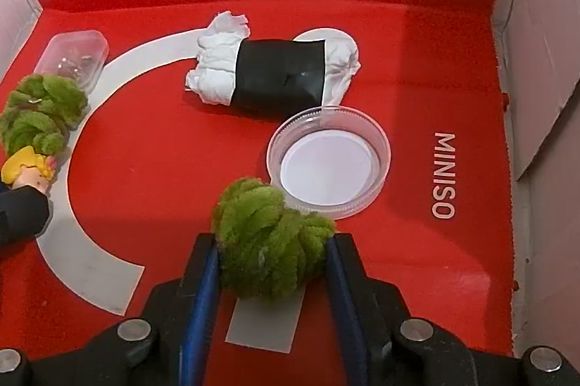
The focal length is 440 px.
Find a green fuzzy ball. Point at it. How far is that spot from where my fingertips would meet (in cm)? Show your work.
Where the fingertips would meet: at (273, 257), depth ≈ 12.9 cm
Green fuzzy ball: at (272, 247), depth ≈ 11.3 cm
Forward = object depth - fingertip depth = 11.3 - 12.9 = -1.6 cm
Right of the fingertips ≈ -0.1 cm
Down from the fingertips ≈ -0.7 cm
Total distance = √(forward² + right² + down²) = √((-1.6)² + (-0.1)² + (-0.7)²) = 1.7 cm
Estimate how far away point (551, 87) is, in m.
0.117
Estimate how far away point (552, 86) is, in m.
0.116
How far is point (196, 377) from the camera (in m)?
0.073
